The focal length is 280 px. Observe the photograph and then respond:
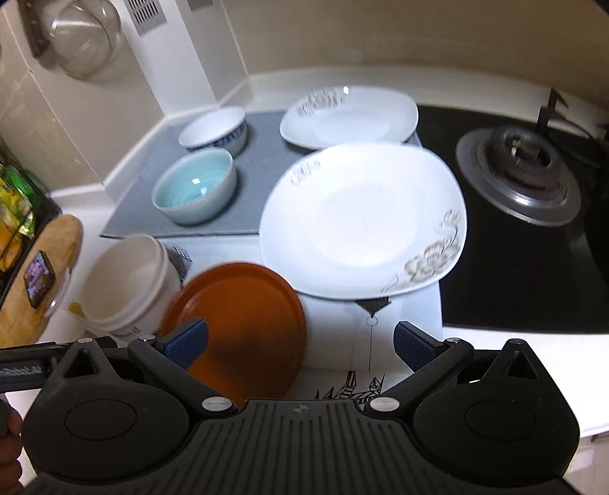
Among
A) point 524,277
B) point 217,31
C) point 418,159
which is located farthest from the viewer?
point 217,31

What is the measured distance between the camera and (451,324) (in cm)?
21.4

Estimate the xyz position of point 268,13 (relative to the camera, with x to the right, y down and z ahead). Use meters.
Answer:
(-0.061, -0.489, 0.427)

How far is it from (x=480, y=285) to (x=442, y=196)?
0.325 ft

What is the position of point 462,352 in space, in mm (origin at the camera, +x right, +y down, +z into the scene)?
(51, 31, 76)

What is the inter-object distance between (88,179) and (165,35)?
0.309 metres

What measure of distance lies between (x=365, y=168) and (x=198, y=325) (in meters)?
0.278

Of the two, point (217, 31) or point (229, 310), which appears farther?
point (217, 31)

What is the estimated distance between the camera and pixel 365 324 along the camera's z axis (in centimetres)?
23.5

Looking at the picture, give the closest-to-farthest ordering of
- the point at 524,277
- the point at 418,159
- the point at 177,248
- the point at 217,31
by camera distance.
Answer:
1. the point at 524,277
2. the point at 418,159
3. the point at 177,248
4. the point at 217,31

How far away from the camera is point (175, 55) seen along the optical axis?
1.342 ft

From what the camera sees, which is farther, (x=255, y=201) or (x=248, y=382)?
(x=255, y=201)

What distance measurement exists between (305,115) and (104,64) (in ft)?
1.317

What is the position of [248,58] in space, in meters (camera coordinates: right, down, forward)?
(-0.113, -0.440, 0.527)

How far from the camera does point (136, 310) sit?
0.238 metres

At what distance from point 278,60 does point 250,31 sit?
0.094 m

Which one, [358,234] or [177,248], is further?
[177,248]

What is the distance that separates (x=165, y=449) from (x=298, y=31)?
2.105 ft

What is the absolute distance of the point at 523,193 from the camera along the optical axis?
0.263m

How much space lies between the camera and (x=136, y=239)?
0.980 ft

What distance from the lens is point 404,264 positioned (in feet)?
0.813

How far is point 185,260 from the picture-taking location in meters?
0.330

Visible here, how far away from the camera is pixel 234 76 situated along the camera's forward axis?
1.722 ft
